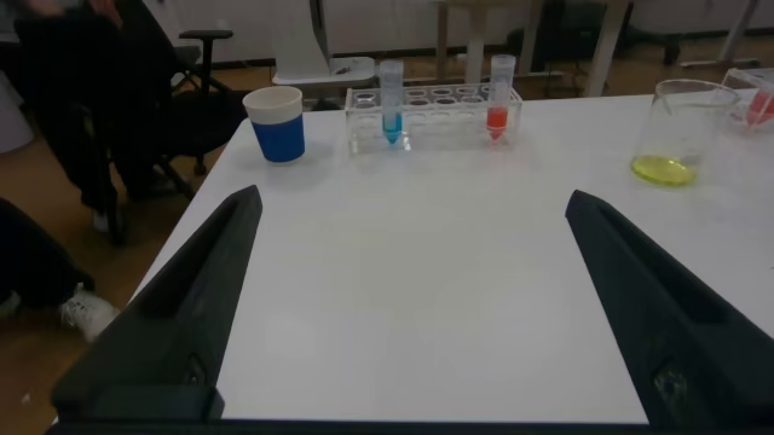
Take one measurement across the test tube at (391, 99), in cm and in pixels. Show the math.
Physical span ≈ 10.9 cm
Edge pixels: (391, 61), (391, 143)
Span in pixels = 143 − 61 = 82 px
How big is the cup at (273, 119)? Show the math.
Physical span ≈ 10.5 cm
Edge pixels: (272, 87), (276, 162)
Span in pixels = √((276 − 272)² + (162 − 87)²) = 75 px
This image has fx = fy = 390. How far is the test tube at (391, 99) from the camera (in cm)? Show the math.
Depth = focal length × physical span ÷ span in pixels = 390 × 10.9 ÷ 82 = 51.8 cm
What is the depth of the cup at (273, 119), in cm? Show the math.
Depth = focal length × physical span ÷ span in pixels = 390 × 10.5 ÷ 75 = 54.6 cm
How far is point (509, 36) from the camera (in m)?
3.318
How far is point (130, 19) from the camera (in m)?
1.362
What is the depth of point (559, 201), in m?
0.460
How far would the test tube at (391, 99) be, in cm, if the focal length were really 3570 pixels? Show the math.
Depth = focal length × physical span ÷ span in pixels = 3570 × 10.9 ÷ 82 = 474.5 cm
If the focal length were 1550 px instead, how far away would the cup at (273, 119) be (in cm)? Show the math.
Depth = focal length × physical span ÷ span in pixels = 1550 × 10.5 ÷ 75 = 217.0 cm
